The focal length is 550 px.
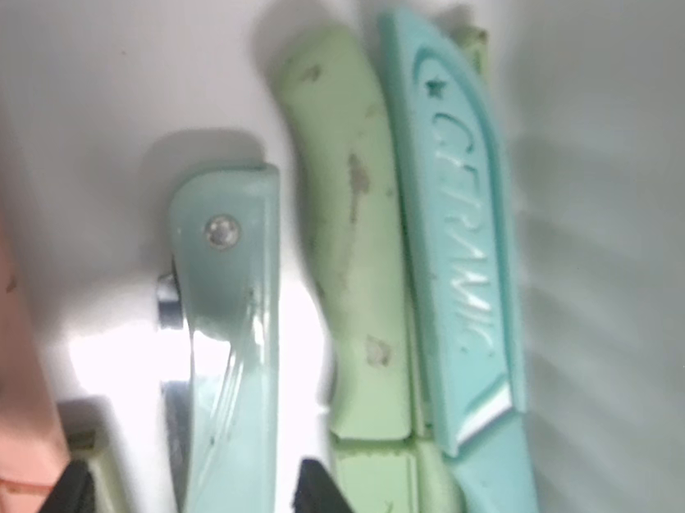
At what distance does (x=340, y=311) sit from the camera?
0.391ft

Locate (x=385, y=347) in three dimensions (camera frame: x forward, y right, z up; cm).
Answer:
(12.5, 0.7, -1.7)

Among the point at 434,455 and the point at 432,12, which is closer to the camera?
the point at 432,12

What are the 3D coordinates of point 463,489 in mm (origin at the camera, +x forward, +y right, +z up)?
(143, 24, -47)

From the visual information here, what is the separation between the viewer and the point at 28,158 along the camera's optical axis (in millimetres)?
90

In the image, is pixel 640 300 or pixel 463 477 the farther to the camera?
pixel 463 477

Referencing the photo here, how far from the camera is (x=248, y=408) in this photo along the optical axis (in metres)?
0.124

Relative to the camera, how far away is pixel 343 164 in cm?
10.4

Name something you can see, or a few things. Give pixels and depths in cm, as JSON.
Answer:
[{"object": "fruit knife", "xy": [225, 332], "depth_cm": 11.6}]

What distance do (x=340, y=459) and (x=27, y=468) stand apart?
68mm

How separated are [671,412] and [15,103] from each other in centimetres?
12.1

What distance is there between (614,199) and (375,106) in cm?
4.0

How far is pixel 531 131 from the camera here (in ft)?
0.372

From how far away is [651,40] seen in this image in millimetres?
84

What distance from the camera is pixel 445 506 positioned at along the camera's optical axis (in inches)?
5.89

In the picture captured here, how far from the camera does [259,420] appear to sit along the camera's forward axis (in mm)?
126

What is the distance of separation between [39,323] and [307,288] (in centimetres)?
5.7
